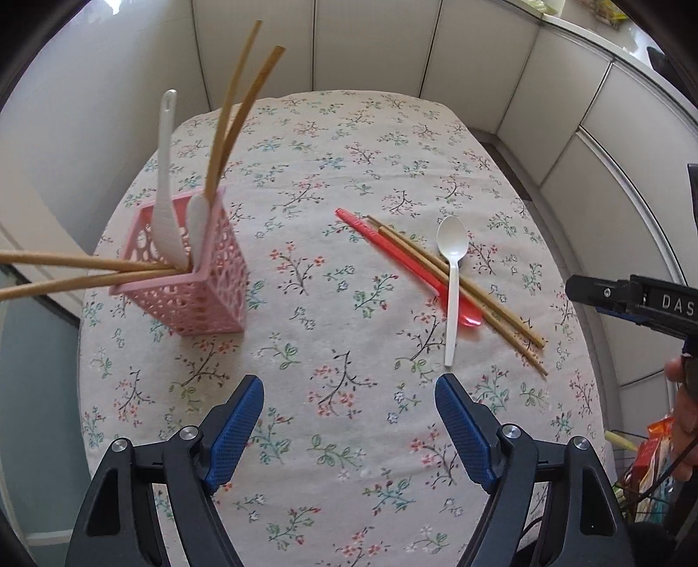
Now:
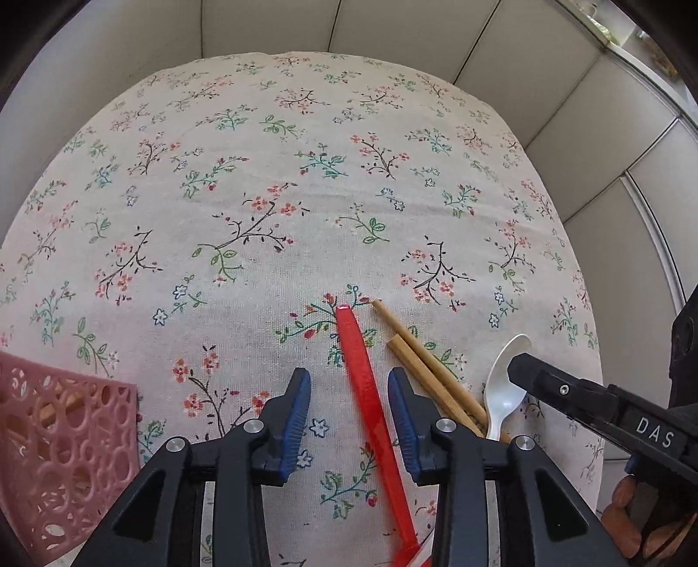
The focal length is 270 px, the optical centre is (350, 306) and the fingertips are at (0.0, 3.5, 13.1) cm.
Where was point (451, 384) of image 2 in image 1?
[418, 248]
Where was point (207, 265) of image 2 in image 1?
[281, 212]
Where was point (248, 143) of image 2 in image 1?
[285, 157]
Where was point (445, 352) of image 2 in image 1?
[411, 235]
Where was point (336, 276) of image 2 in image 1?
[348, 210]
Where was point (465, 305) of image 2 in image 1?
[420, 215]
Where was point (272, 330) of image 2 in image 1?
[320, 231]
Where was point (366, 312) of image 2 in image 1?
[365, 221]
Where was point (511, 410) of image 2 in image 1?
[459, 257]
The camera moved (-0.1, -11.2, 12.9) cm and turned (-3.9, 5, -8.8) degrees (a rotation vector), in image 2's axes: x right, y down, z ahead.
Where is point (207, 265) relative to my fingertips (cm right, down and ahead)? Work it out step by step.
Same point in image 1: (281, 212)
Lens distortion: too large to triangulate
Estimated depth ≈ 13.6 cm
Right of the camera ≈ -8.1 cm
Down from the camera ≈ -2.3 cm
Offset = (right, down, depth) - fingertips = (-8.1, -2.3, 13.6) - (0.0, 3.5, 13.1) = (-8.1, -5.8, 0.5) cm
Between the fingers? no
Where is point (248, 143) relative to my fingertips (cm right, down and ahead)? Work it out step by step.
Same point in image 1: (285, 157)
Lens distortion: too large to triangulate
Estimated depth ≈ 17.4 cm
Right of the camera ≈ -8.1 cm
Down from the camera ≈ -13.0 cm
Offset = (right, down, depth) - fingertips = (-8.1, -13.0, 17.4) - (0.0, 3.5, 13.1) = (-8.1, -16.5, 4.3) cm
Between the fingers? no
